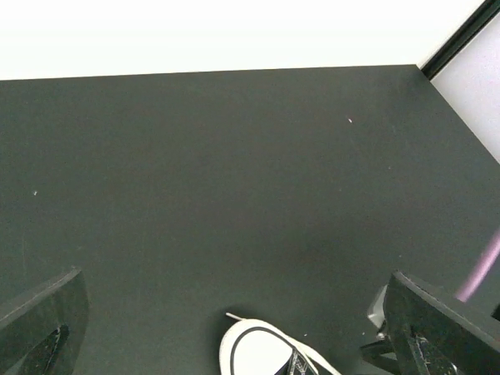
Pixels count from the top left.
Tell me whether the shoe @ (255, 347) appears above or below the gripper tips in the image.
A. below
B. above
A
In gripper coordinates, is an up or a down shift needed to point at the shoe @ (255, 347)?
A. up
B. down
B
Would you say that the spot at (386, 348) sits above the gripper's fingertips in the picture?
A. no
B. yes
A
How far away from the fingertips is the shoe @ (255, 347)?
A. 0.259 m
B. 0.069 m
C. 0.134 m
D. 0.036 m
A
